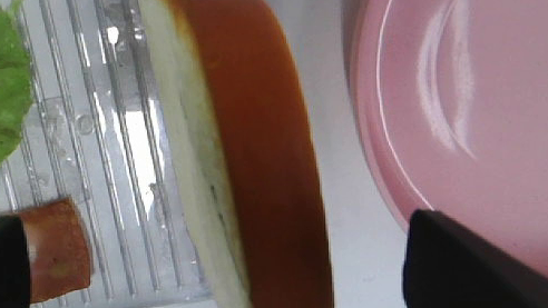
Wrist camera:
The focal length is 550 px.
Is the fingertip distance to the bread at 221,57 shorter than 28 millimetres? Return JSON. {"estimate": false}
